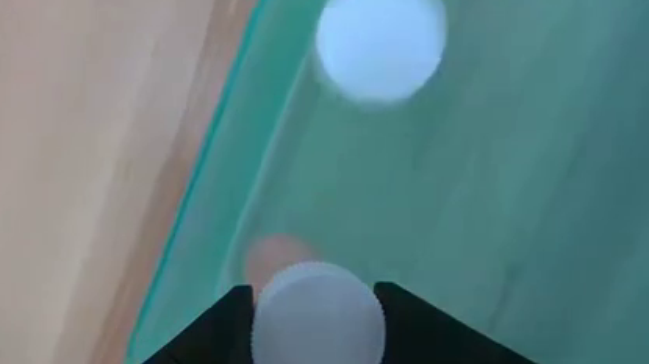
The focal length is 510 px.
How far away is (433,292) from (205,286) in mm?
81

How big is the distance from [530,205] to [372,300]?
105 millimetres

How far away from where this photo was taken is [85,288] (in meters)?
0.181

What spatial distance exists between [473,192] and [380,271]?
1.59 inches

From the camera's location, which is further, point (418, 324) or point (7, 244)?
point (7, 244)

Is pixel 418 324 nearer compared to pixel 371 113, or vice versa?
pixel 418 324

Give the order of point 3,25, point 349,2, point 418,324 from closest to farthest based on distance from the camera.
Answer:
point 418,324
point 349,2
point 3,25

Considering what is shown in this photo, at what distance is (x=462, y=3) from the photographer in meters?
0.170

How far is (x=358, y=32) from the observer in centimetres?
10.8

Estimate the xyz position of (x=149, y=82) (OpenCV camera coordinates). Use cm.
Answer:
(-6.1, -3.5, 17.3)

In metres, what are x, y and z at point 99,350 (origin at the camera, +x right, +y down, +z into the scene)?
(-0.087, 0.065, 0.184)

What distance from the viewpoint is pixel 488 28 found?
0.560 feet

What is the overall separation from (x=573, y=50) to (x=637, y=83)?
0.022m

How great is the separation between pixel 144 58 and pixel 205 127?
32 mm

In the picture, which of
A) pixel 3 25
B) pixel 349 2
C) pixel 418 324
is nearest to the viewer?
pixel 418 324

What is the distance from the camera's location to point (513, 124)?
0.174 metres

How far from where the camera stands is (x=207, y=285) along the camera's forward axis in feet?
0.588

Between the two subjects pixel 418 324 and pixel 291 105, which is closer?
pixel 418 324

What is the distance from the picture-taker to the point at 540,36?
0.171 metres

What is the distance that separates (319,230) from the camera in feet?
0.582

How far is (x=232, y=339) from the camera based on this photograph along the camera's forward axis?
75mm

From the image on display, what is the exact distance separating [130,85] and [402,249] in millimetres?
111

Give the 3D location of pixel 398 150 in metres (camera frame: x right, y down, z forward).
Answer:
(0.024, -0.010, 0.175)
